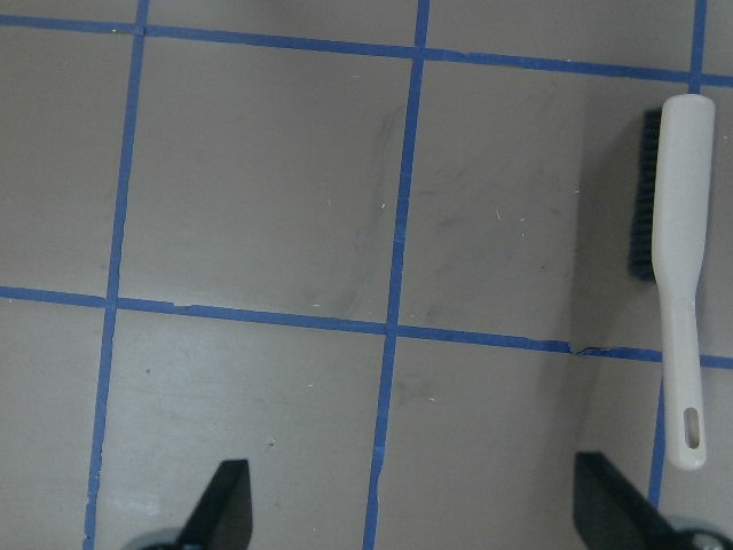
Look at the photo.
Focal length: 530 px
please estimate depth for the spot at (451,480)
(Unit: centimeters) -> 45.8
please estimate depth for the spot at (530,256)
(Unit: centimeters) -> 45.4
please estimate depth for the spot at (491,61)
(Unit: centimeters) -> 45.1
please estimate depth for the spot at (430,438)
(Unit: centimeters) -> 45.8
please estimate depth for the spot at (639,442)
(Unit: centimeters) -> 45.4
